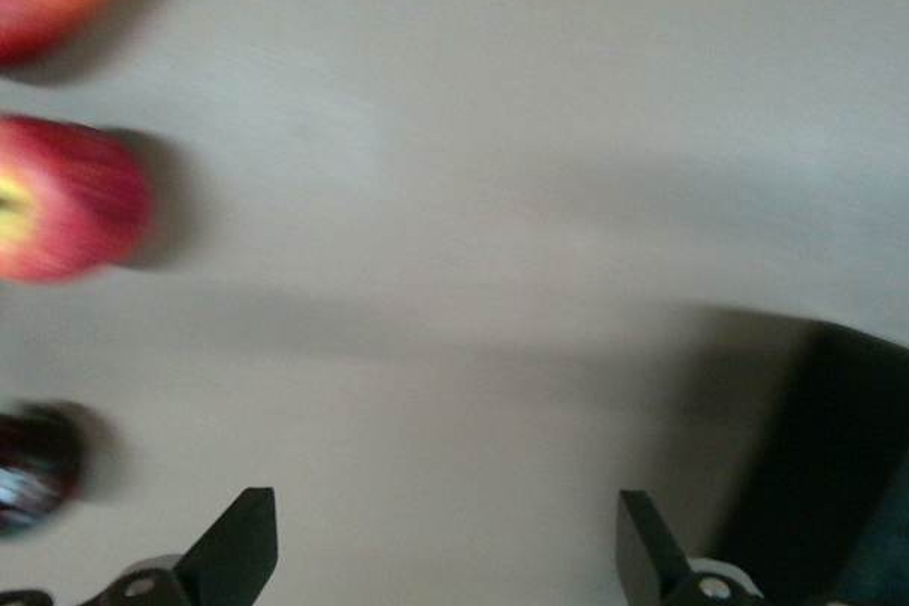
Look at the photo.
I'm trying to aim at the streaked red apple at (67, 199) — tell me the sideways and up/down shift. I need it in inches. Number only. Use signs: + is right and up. [-6.1, 3.8]
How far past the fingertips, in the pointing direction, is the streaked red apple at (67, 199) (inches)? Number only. 2.8
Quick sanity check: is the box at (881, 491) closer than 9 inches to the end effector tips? Yes.
